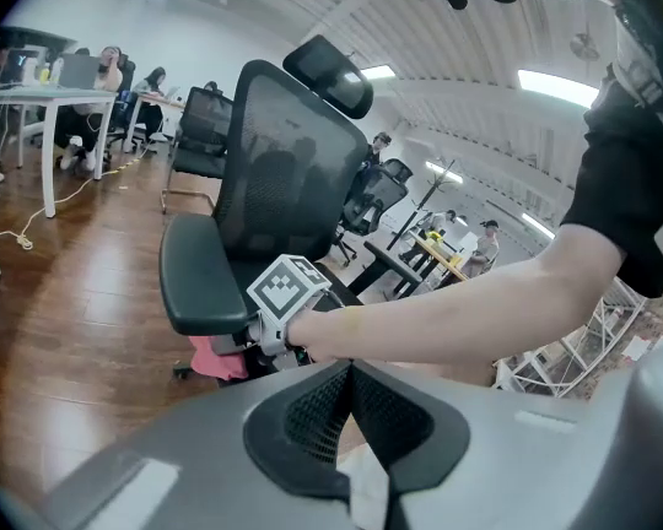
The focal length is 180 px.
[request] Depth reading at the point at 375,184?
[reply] about 158 cm
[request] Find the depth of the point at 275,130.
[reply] about 41 cm
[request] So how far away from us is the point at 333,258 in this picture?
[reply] about 204 cm
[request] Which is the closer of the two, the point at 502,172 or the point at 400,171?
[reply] the point at 400,171
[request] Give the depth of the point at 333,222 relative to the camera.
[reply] about 66 cm
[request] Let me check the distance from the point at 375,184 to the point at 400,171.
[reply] about 26 cm
